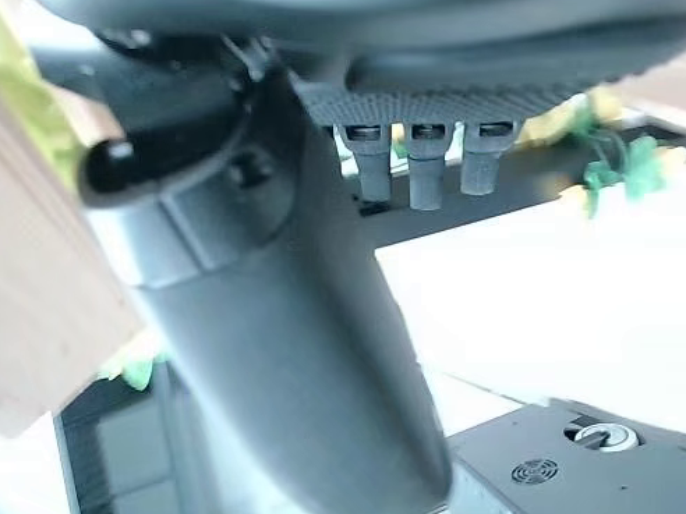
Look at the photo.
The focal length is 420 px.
**Is the spot at (x=604, y=513) further away from the camera than the spot at (x=29, y=300)? Write 1 for yes and 0 for no.**
0

**Please report the distance between the lens and the spot at (x=165, y=35). Use a full sentence.**
The distance from the camera to the spot at (x=165, y=35) is 0.052 m.

**Quick check: how far is the spot at (x=165, y=35) from the spot at (x=29, y=300)? Use a full sentence.**
The distance from the spot at (x=165, y=35) to the spot at (x=29, y=300) is 0.131 m.

**The spot at (x=39, y=305) is how far from the camera? Use a full sentence.**
In camera coordinates, the spot at (x=39, y=305) has a depth of 0.150 m.

**Can you see whether the spot at (x=62, y=238) or the spot at (x=366, y=401) is farther from the camera? Use a full sentence.**
Between the spot at (x=62, y=238) and the spot at (x=366, y=401), the one lying at greater depth is the spot at (x=62, y=238).

**Camera distance of the spot at (x=377, y=467)? Use a full sentence.**
The z-distance from the camera to the spot at (x=377, y=467) is 0.080 m.

**Not the pixel distance, the real one: how far is the spot at (x=62, y=238) from the spot at (x=366, y=401)? Use a full sentence.**
A string stretched from the spot at (x=62, y=238) to the spot at (x=366, y=401) would measure 0.126 m.

